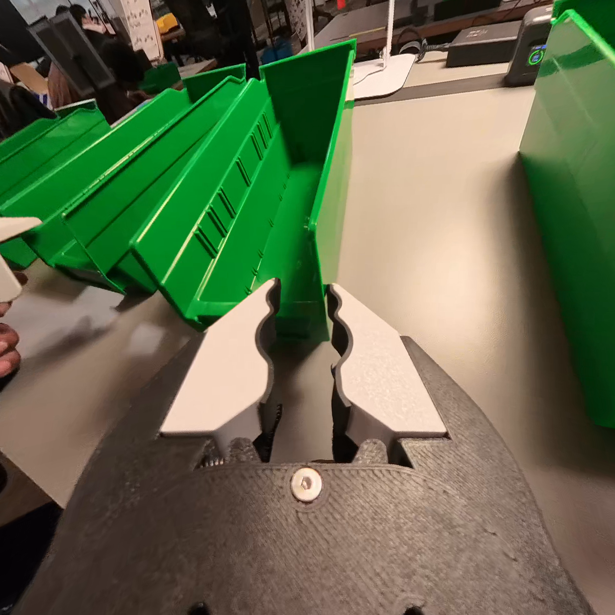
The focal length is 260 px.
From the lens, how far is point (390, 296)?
0.663 ft

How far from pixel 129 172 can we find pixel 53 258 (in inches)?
4.99

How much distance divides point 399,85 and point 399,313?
0.423 meters

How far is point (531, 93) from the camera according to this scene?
1.022ft

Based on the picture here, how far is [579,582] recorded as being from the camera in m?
0.105

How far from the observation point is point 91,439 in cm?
19.4

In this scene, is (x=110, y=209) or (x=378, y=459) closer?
(x=378, y=459)

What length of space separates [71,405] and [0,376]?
8.4 cm

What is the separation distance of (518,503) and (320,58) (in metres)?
0.362

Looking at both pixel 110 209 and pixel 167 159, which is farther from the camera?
pixel 167 159

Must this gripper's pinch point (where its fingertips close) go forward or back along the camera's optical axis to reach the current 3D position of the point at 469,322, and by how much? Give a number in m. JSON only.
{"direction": "forward", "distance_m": 0.023}

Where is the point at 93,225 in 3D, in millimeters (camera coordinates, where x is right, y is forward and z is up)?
(-168, 203, 65)

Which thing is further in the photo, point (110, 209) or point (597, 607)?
point (110, 209)

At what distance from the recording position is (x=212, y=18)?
9.119ft

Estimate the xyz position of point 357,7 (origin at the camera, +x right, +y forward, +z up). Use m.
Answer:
(0.660, 3.374, 3.923)

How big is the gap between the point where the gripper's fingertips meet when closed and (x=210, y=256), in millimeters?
79

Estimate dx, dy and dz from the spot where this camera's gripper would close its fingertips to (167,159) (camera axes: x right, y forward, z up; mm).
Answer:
(-133, 94, 127)

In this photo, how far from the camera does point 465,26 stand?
1094 mm

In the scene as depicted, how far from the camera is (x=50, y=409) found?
219 mm

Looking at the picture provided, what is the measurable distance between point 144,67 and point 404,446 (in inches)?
122.96

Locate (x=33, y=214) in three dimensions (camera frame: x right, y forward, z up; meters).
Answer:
(-0.254, 0.239, 0.086)

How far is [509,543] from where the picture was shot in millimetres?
46

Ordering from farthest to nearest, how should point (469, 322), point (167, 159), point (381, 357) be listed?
1. point (167, 159)
2. point (469, 322)
3. point (381, 357)

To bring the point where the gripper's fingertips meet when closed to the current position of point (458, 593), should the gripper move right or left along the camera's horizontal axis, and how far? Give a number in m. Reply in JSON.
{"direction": "right", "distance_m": 0.024}

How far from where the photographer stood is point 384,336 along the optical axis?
9.5cm

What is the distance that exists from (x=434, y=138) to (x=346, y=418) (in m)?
0.360

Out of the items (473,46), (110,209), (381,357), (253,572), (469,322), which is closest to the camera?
(253,572)
